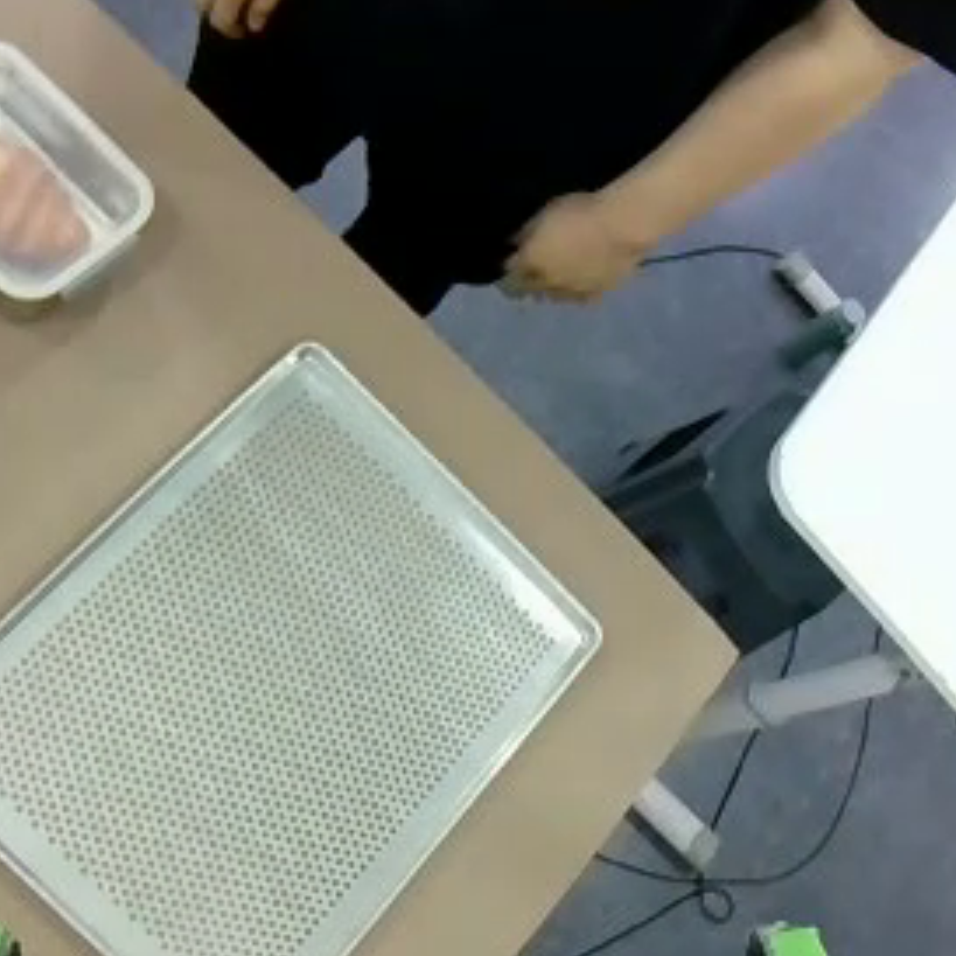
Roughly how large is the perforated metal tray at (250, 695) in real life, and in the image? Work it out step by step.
Real size: about 40.5 cm
Edges: (58, 909), (471, 496)
Apparent size = sqrt((471 - 58)^2 + (909 - 496)^2) = 584 px
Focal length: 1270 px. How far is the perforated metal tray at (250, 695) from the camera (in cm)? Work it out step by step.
Depth = focal length * real size / apparent size = 1270 * 40.5 / 584 = 88.1 cm
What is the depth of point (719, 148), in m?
0.810
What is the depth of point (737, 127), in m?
0.793
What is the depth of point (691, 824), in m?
1.859
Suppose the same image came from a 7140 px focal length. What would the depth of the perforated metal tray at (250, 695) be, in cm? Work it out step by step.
Depth = focal length * real size / apparent size = 7140 * 40.5 / 584 = 495.2 cm
